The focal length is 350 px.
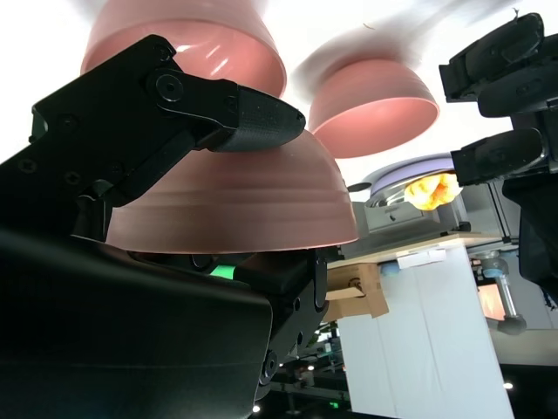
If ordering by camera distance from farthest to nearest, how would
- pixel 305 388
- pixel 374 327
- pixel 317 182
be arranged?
pixel 305 388, pixel 374 327, pixel 317 182

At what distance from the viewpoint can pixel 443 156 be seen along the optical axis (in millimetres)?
556

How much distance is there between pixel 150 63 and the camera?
8.2cm

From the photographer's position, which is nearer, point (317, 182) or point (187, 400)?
point (187, 400)

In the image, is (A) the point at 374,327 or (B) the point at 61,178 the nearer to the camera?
(B) the point at 61,178

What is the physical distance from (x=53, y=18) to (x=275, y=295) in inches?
8.48

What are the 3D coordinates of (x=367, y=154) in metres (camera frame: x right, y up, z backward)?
(0.088, 0.059, -0.352)

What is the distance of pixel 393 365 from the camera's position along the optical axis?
204.3 cm

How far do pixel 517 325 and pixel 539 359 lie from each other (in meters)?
1.225

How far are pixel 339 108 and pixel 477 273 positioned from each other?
2017 millimetres

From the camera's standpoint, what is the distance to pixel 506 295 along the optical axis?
184.5 cm

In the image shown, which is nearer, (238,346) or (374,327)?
(238,346)

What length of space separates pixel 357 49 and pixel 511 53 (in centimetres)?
11.1

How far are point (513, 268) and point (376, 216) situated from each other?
2.560ft

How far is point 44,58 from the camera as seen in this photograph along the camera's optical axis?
0.233 metres

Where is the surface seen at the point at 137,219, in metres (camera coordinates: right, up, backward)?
(-0.048, -0.003, -0.113)

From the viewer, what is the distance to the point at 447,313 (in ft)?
5.965

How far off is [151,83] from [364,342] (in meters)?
2.322

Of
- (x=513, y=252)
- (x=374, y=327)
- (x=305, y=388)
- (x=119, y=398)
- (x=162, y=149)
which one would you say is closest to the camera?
(x=119, y=398)

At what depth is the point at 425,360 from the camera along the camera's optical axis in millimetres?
1913

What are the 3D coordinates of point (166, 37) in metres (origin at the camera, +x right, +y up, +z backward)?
(-0.076, 0.115, -0.225)

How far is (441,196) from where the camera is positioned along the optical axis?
61.4cm

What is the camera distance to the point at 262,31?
0.593 ft
